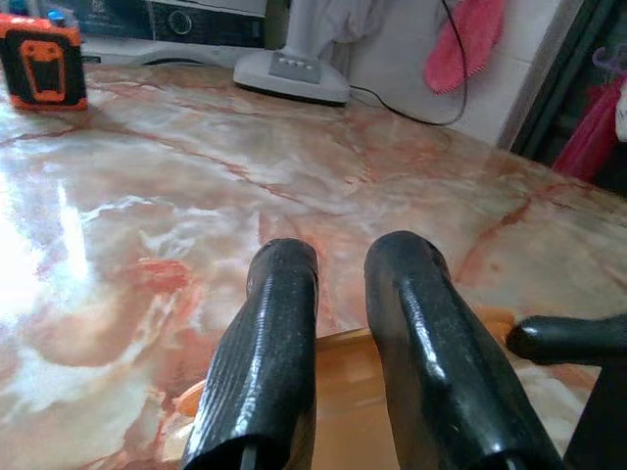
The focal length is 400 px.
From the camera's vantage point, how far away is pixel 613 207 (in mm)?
572

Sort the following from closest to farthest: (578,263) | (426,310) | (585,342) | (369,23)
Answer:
1. (426,310)
2. (585,342)
3. (578,263)
4. (369,23)

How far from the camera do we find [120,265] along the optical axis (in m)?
0.260

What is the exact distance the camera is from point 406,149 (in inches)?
23.43

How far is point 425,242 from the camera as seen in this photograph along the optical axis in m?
0.097

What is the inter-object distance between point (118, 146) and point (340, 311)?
0.297 m

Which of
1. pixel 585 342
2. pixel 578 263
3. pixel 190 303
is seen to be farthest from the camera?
pixel 578 263

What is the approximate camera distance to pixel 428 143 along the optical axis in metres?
0.646

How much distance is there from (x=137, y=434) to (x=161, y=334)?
0.058 meters

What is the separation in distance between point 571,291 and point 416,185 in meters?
0.200

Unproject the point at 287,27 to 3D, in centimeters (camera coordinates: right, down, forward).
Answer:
(-5.5, -40.6, 76.7)

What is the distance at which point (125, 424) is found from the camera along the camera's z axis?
0.176 meters

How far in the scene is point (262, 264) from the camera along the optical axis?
3.63 inches

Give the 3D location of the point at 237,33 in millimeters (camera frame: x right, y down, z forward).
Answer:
(-187, -483, 939)

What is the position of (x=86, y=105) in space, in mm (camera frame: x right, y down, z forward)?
(-271, -155, 465)

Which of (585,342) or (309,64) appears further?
(309,64)

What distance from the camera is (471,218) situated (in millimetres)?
432

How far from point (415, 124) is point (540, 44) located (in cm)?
27.1

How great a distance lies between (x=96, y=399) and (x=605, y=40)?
934 mm

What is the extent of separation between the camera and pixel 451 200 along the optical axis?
0.462m

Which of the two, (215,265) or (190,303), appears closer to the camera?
(190,303)

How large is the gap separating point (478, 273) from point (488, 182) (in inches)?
9.79

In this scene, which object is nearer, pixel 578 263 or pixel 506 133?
pixel 578 263
